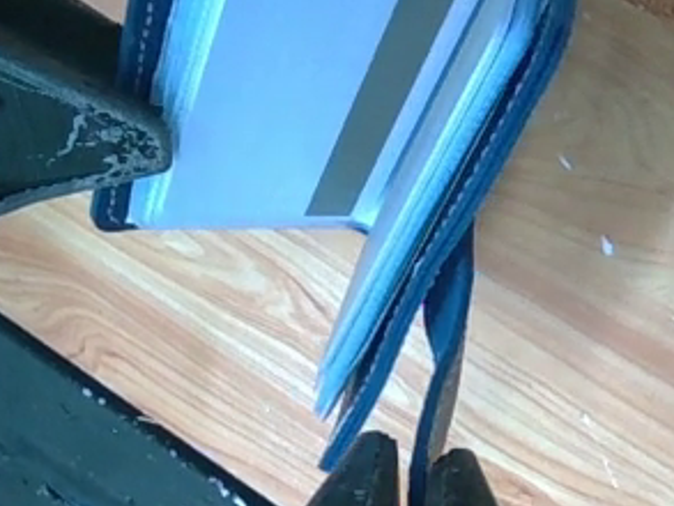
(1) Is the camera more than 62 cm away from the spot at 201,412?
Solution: no
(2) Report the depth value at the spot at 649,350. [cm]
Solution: approx. 22 cm
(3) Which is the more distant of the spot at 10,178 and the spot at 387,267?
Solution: the spot at 10,178
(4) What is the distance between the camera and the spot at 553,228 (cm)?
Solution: approx. 23 cm
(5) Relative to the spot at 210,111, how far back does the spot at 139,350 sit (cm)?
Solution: approx. 15 cm
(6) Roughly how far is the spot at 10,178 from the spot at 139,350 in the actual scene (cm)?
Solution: approx. 16 cm
